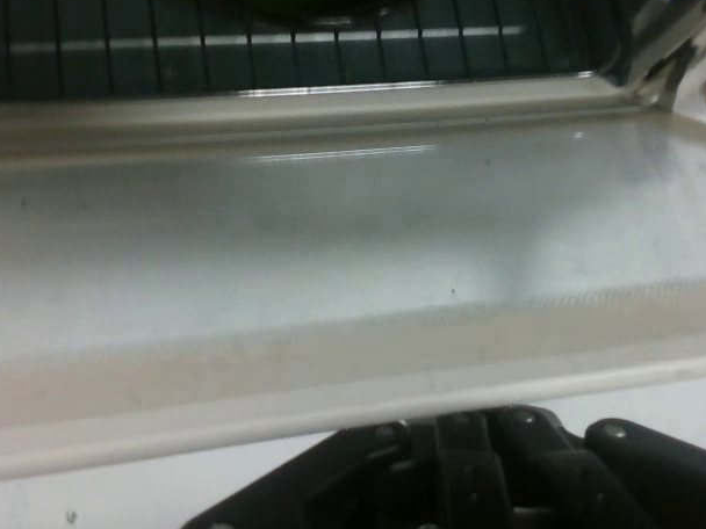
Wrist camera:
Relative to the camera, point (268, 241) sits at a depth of 38.1 centimetres.
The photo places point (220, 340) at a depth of 36.4 centimetres.
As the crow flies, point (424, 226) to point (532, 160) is 8.0 centimetres.
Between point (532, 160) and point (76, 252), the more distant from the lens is point (532, 160).
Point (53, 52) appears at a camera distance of 36.2 centimetres.
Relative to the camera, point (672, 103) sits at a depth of 39.3 centimetres.
